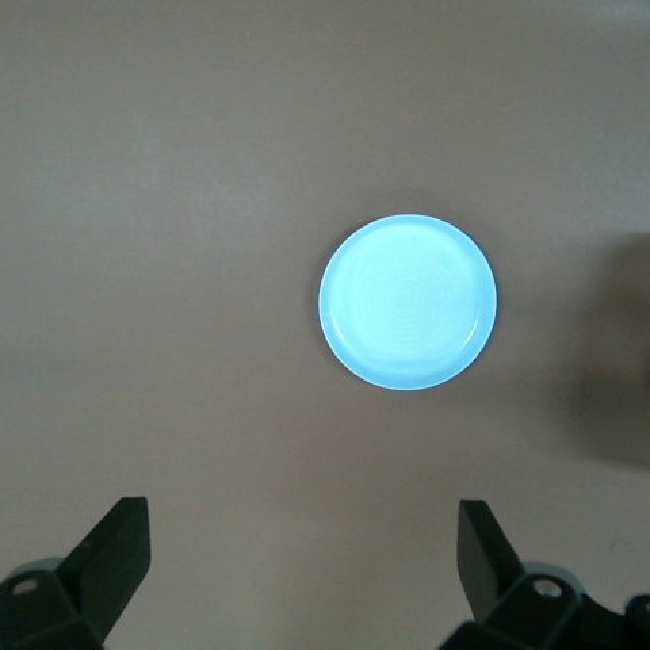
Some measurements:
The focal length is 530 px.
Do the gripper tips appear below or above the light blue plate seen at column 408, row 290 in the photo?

Below

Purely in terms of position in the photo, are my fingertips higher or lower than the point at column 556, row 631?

Higher

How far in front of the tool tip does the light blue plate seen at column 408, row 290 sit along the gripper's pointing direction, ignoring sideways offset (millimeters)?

Around 407 mm

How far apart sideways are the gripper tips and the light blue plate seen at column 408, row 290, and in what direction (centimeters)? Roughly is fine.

9 cm right

